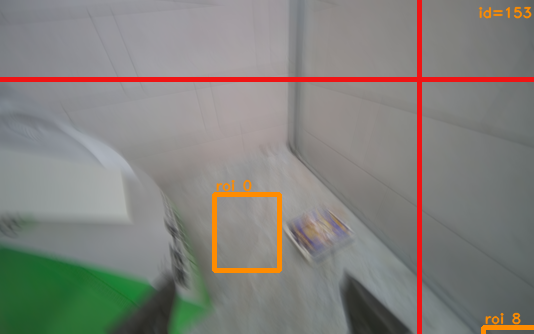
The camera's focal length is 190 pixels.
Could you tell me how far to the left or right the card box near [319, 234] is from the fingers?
My estimate is 96 mm to the right.
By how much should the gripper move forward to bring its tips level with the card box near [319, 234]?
The card box near [319, 234] is 168 mm ahead.
